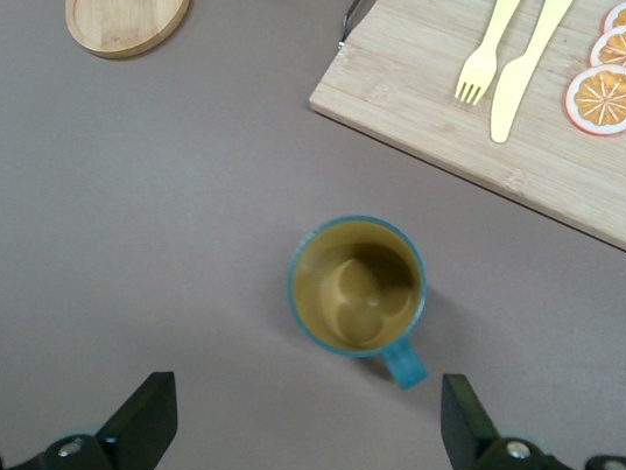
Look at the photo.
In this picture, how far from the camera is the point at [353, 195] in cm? 38 centimeters.
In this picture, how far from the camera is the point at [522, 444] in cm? 10 centimeters.
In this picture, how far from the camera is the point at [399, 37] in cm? 39 centimeters.
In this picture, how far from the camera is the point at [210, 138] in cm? 42 centimeters.
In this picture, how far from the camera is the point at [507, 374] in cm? 32 centimeters.
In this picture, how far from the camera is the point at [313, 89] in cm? 42 centimeters.
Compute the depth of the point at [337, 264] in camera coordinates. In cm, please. Roughly 35 centimeters.
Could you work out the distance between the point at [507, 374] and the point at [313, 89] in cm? The distance is about 29 centimeters.
